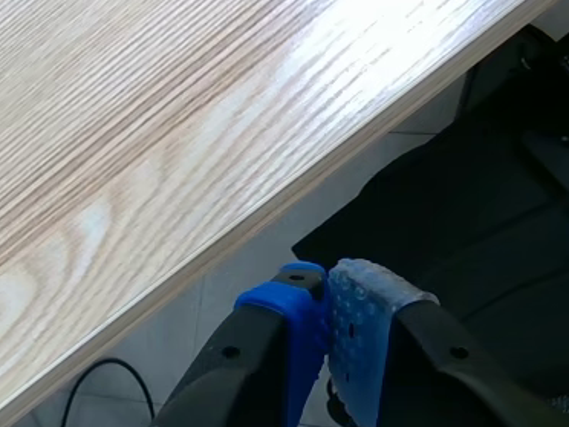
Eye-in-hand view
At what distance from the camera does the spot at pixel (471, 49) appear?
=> That's 176 millimeters.
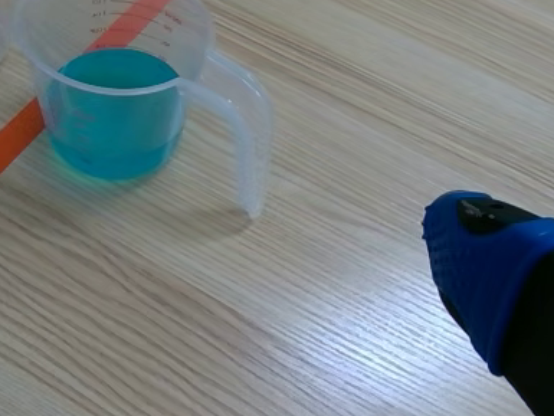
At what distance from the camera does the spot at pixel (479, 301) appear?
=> That's 98 millimeters.
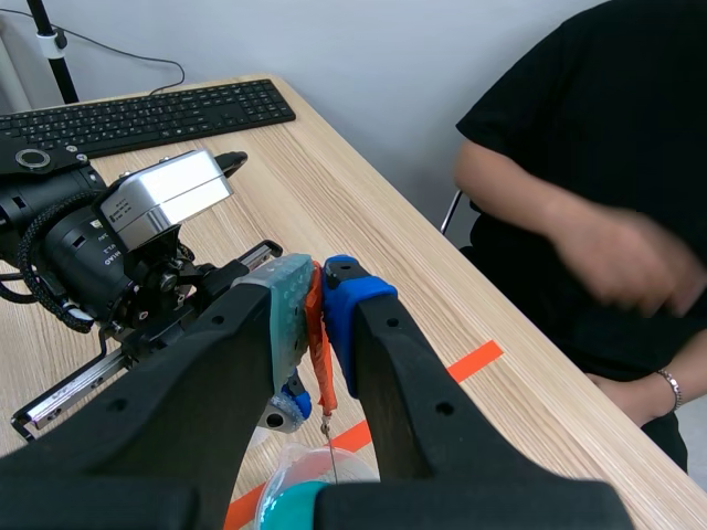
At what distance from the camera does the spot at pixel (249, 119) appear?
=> That's 706 millimeters.
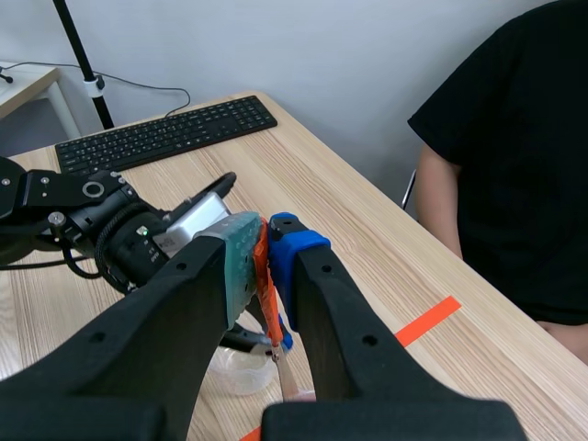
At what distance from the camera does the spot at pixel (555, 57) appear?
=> That's 528 millimeters.
